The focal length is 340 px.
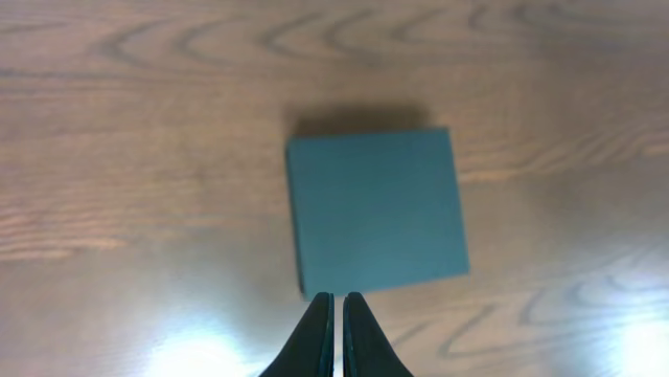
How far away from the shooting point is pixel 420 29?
0.525 metres

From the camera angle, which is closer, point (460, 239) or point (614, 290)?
point (460, 239)

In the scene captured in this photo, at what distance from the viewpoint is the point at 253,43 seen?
1.545 ft

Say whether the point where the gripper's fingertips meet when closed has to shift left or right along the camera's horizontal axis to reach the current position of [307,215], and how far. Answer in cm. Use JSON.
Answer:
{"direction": "left", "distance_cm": 3.2}

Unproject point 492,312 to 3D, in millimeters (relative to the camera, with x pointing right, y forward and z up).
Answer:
(230, 500, -183)

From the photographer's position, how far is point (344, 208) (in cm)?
38.6

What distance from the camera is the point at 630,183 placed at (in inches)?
22.62

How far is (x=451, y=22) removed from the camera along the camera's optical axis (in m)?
0.537

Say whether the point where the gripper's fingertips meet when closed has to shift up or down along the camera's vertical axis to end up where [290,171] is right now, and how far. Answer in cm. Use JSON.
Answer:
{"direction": "up", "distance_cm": 5.3}

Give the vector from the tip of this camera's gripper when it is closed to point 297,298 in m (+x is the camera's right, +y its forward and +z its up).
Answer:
(-0.052, 0.352, -0.111)

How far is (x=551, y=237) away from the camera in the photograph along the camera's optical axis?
1.747 ft

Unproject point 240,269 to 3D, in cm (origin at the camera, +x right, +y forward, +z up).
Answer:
(-12.4, 43.7, -10.4)

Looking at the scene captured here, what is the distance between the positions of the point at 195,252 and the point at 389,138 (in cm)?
28.0

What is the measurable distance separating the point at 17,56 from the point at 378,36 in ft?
1.539

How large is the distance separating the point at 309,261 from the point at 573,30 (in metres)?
0.604

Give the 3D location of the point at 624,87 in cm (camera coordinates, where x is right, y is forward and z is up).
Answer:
(50.8, 59.4, 17.9)

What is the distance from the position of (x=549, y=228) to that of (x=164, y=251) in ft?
1.845

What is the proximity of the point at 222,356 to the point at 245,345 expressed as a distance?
0.099ft

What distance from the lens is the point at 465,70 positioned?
1.750 feet

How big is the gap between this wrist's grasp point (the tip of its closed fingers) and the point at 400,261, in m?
0.311

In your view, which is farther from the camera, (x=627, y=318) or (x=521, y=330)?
(x=627, y=318)

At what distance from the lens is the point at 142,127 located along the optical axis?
431 millimetres

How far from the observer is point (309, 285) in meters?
0.370

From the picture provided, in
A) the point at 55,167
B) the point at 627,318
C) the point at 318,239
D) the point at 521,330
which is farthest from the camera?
the point at 627,318

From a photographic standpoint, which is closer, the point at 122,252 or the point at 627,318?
the point at 122,252

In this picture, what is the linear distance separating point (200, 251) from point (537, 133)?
540mm

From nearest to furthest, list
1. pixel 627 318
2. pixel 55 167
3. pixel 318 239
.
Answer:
pixel 318 239 → pixel 55 167 → pixel 627 318
